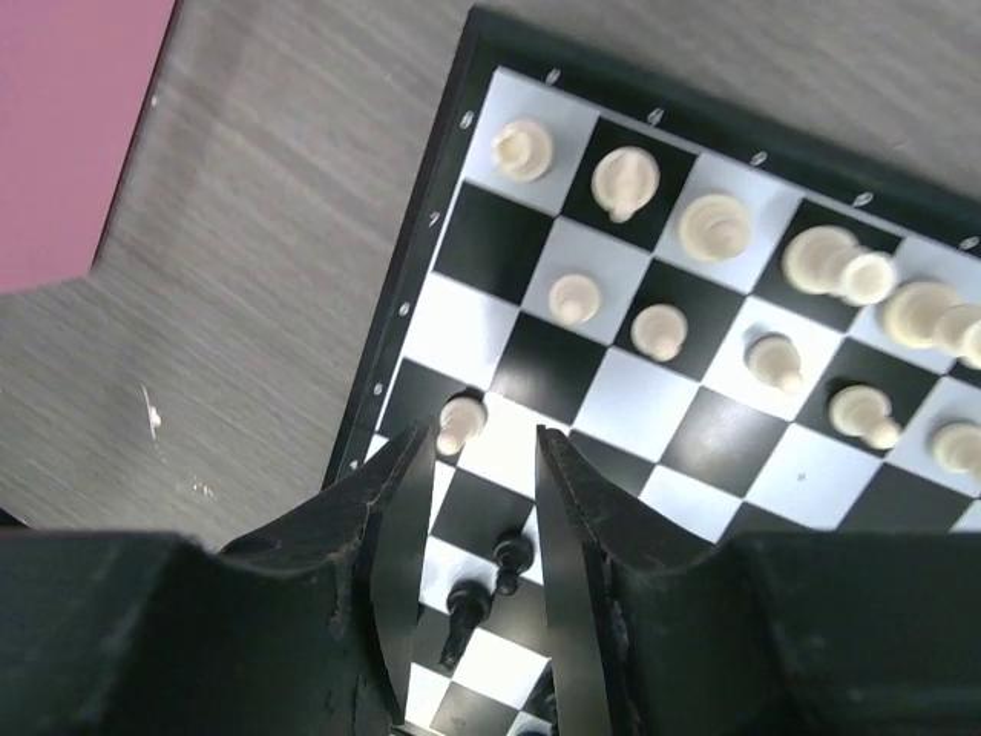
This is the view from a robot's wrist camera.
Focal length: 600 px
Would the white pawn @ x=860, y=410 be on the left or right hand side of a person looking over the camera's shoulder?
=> right
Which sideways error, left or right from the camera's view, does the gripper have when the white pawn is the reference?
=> left
